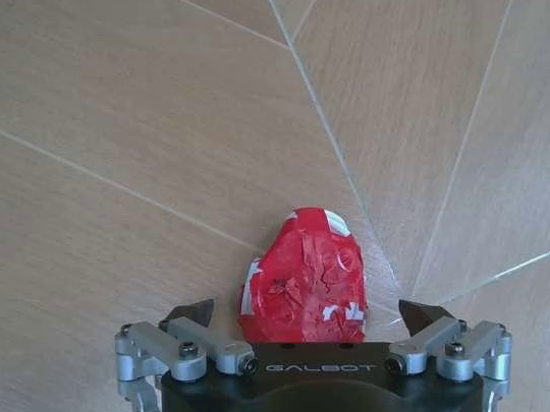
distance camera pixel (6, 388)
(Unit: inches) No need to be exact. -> 8 inches
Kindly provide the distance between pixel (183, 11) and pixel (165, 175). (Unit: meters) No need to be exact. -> 0.12 meters
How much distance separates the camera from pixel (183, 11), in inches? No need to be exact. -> 11 inches
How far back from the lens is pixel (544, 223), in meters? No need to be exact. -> 0.27 meters
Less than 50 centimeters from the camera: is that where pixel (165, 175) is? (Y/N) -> Y
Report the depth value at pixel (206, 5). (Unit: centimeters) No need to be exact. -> 29 centimeters
